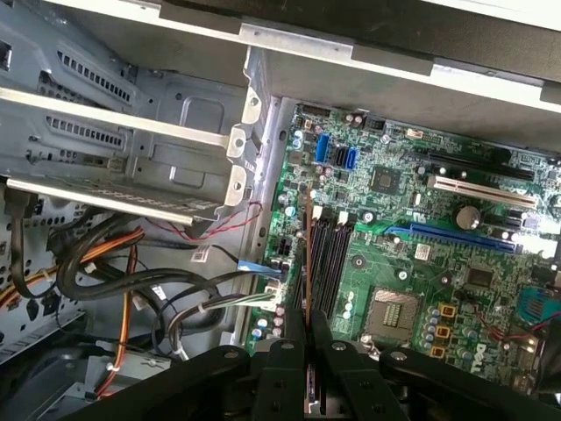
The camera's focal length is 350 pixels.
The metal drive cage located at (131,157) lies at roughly 30 cm from the camera.
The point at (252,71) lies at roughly 15 cm from the camera.
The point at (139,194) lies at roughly 22 cm from the camera.
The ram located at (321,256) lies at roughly 29 cm from the camera.
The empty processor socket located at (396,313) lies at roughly 30 cm from the camera.
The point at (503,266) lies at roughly 30 cm from the camera.
